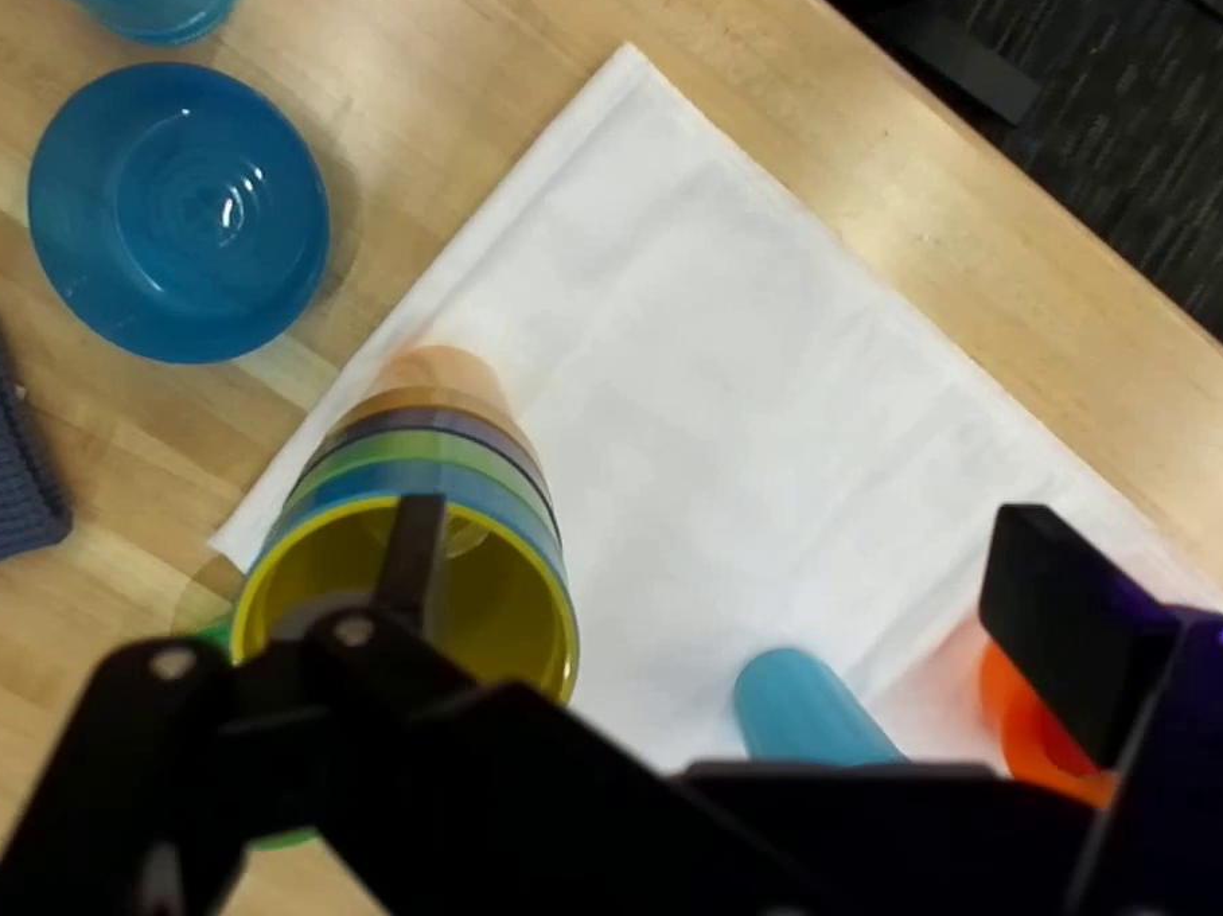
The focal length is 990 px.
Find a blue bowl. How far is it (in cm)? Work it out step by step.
Position in the image: (179, 218)
Edge pixels: (178, 63), (178, 362)
Span in pixels = 362 - 63 = 299 px
Real span ~ 12.4 cm
Depth = focal length * real span / span in pixels = 990 * 12.4 / 299 = 41.1 cm
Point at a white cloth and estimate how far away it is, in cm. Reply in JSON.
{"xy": [789, 453], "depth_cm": 49.0}
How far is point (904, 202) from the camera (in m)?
0.461
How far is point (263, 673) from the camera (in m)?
0.113
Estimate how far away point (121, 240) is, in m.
0.449
